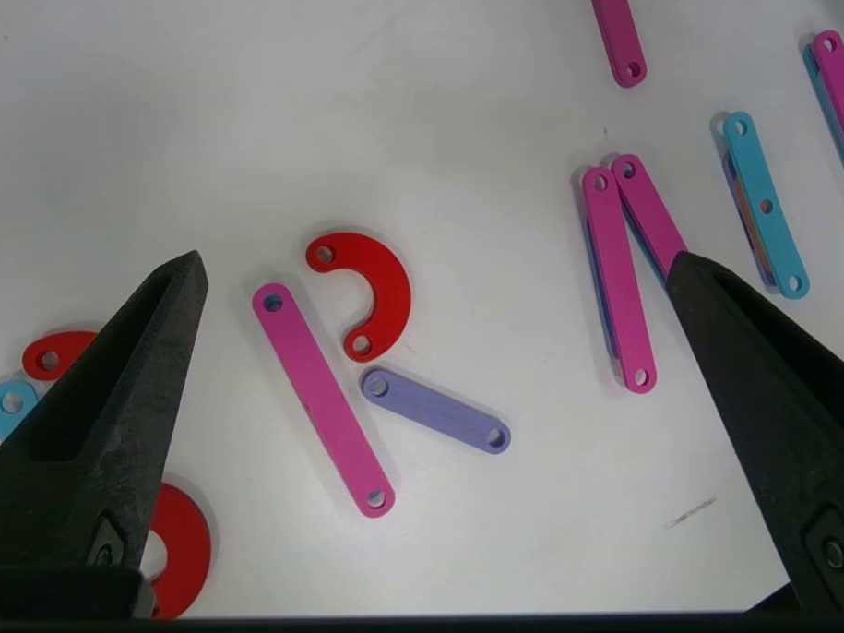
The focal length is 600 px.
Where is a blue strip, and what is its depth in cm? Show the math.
Position in the image: (743, 142)
Endpoints: (731, 115), (796, 298)
Size in pixels = √((796 − 731)² + (298 − 115)²) = 194 px
True size ≈ 11.9 cm
Depth = focal length × true size ÷ size in pixels = 600 × 11.9 ÷ 194 = 36.8 cm
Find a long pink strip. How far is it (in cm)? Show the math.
Position in the image: (600, 191)
Endpoints: (594, 168), (641, 392)
Size in pixels = √((641 − 594)² + (392 − 168)²) = 229 px
True size ≈ 13.1 cm
Depth = focal length × true size ÷ size in pixels = 600 × 13.1 ÷ 229 = 34.3 cm
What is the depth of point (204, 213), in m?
0.297
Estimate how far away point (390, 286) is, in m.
0.311
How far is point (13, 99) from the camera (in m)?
0.281
